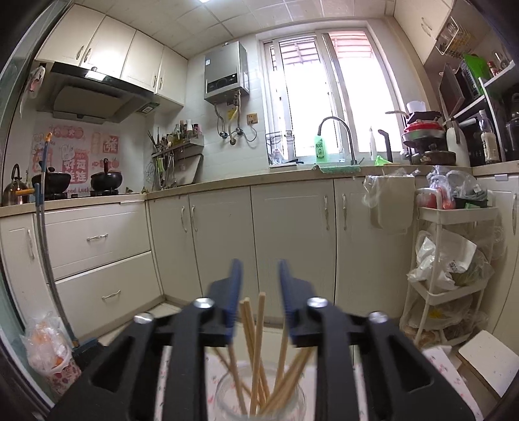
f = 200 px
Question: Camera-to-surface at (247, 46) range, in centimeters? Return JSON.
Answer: {"result_cm": 137}

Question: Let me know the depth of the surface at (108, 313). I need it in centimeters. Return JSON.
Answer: {"result_cm": 80}

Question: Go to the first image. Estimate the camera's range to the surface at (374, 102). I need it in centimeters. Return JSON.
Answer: {"result_cm": 120}

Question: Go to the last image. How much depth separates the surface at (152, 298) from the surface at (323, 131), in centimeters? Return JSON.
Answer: {"result_cm": 21}

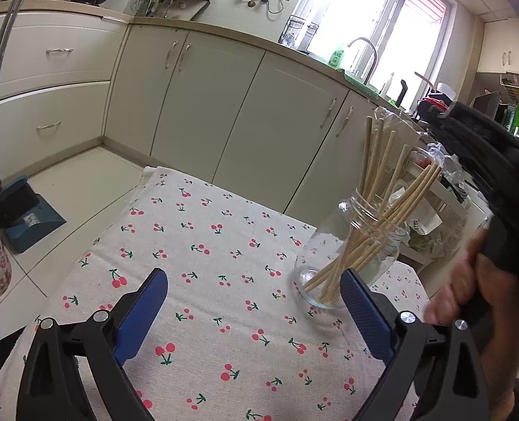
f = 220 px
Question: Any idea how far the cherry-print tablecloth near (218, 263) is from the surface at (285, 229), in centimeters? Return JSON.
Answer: {"result_cm": 13}

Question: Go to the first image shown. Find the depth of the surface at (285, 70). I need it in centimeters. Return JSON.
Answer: {"result_cm": 143}

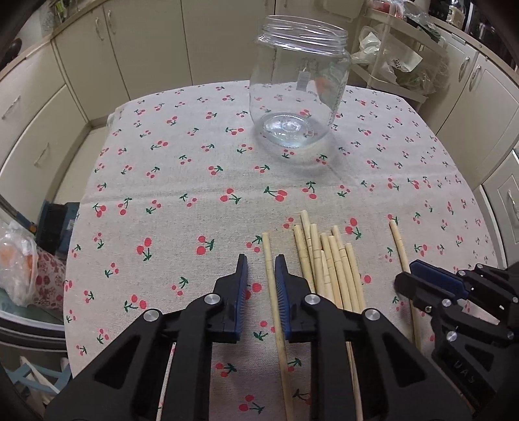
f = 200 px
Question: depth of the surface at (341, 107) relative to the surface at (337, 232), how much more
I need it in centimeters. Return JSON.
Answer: {"result_cm": 9}

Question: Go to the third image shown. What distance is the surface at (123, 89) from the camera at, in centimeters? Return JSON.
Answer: {"result_cm": 73}

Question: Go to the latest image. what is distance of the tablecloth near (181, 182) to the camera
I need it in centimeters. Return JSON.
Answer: {"result_cm": 16}

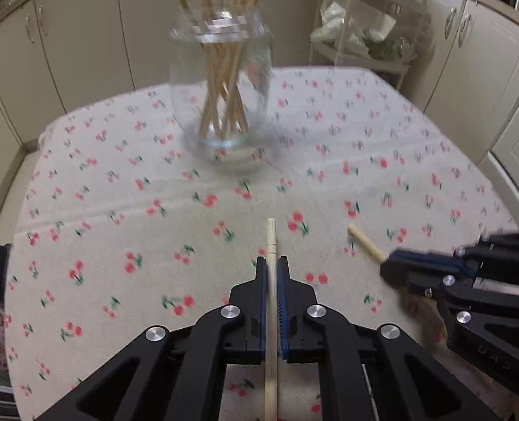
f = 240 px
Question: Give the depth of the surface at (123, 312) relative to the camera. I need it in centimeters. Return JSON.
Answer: {"result_cm": 12}

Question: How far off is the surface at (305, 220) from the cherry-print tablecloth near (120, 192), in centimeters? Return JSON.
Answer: {"result_cm": 15}

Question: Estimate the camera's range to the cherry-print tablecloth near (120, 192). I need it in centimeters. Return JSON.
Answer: {"result_cm": 17}

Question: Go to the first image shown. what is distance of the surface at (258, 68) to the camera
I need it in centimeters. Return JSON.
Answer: {"result_cm": 138}

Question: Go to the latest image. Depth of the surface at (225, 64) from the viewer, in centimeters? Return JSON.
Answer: {"result_cm": 14}

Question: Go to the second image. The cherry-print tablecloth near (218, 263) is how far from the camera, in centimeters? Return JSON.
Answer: {"result_cm": 21}

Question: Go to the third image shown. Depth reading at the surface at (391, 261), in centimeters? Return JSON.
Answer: {"result_cm": 13}

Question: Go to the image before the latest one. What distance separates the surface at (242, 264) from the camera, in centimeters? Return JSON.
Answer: {"result_cm": 12}

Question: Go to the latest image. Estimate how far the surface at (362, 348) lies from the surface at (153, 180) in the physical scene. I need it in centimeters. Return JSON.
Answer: {"result_cm": 18}

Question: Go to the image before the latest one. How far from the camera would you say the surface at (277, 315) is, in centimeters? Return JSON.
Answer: {"result_cm": 11}

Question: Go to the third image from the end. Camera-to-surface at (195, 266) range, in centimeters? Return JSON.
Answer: {"result_cm": 19}

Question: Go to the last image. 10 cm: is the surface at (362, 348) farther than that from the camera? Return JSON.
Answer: {"result": false}

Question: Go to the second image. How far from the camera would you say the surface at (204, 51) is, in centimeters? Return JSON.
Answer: {"result_cm": 75}

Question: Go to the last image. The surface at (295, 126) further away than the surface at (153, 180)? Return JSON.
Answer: {"result": true}

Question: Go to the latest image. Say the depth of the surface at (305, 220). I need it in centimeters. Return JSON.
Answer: {"result_cm": 17}

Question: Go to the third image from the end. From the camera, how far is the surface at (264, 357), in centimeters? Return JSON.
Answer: {"result_cm": 15}

